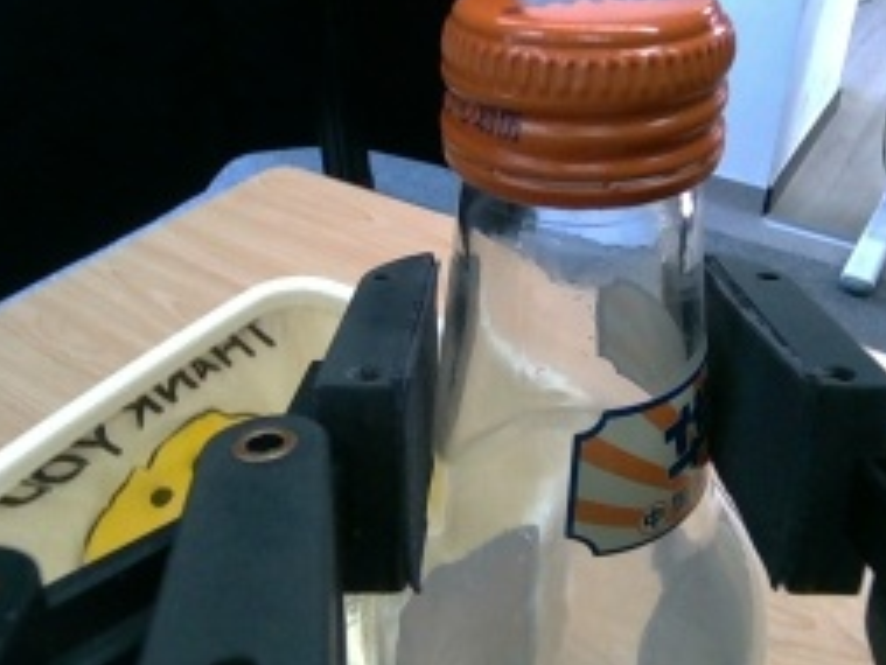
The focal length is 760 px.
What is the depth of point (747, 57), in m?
1.72
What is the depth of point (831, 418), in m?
0.07
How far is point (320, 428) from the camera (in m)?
0.07
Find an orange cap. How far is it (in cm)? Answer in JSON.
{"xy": [590, 54], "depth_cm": 6.7}
